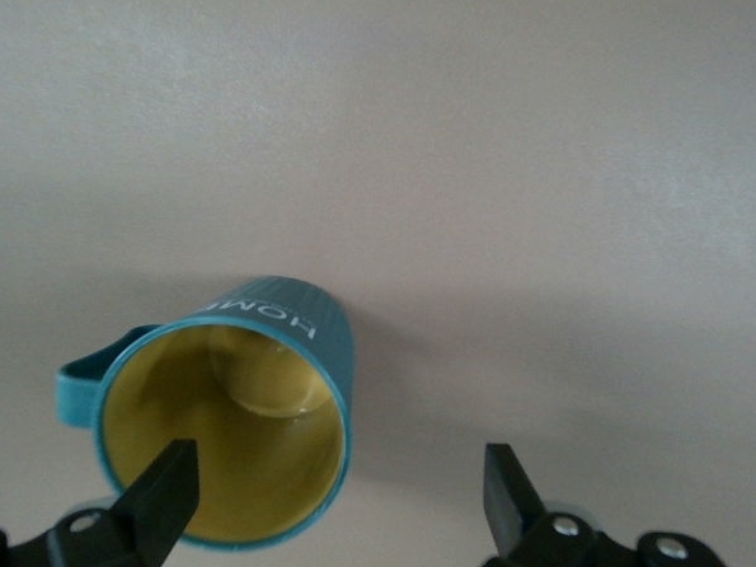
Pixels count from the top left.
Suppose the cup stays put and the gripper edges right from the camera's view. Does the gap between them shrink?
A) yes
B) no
B
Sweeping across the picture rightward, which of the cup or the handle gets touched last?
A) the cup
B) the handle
A
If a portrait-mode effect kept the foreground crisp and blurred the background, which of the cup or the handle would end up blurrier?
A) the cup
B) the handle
A
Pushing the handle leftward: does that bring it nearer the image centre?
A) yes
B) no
B
